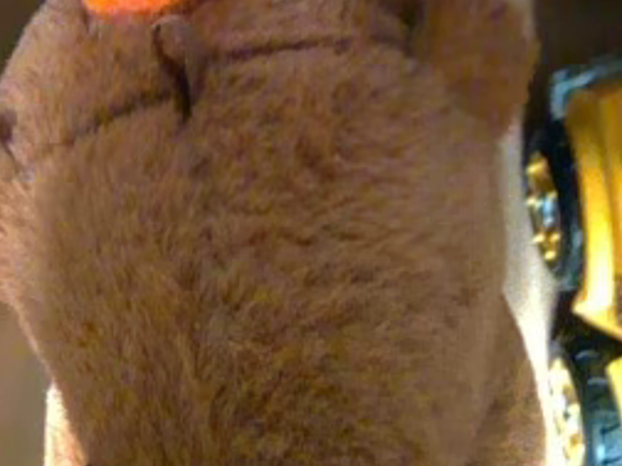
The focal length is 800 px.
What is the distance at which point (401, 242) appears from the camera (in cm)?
7.9

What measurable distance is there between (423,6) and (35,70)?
0.04m

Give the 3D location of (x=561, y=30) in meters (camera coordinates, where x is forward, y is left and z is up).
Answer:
(0.166, -0.051, 0.042)

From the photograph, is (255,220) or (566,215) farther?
(566,215)

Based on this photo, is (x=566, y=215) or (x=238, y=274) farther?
(x=566, y=215)

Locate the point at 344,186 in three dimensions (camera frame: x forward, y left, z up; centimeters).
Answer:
(7.9, -0.3, 0.5)

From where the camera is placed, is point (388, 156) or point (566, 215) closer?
point (388, 156)

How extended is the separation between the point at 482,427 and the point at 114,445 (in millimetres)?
37

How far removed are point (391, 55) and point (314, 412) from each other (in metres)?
0.04

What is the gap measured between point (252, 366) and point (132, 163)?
2.4 cm

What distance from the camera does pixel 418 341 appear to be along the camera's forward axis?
78 mm

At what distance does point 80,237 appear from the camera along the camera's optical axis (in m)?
0.08

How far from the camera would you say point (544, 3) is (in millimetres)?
165

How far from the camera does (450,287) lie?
0.08 m

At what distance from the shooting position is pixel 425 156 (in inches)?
3.25

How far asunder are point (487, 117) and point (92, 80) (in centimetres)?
4.3

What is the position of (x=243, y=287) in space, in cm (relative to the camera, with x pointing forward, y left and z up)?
(7.5, 0.6, -0.5)

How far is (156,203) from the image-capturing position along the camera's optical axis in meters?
0.08

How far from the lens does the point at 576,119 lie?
142 millimetres

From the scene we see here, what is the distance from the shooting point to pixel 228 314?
75 millimetres
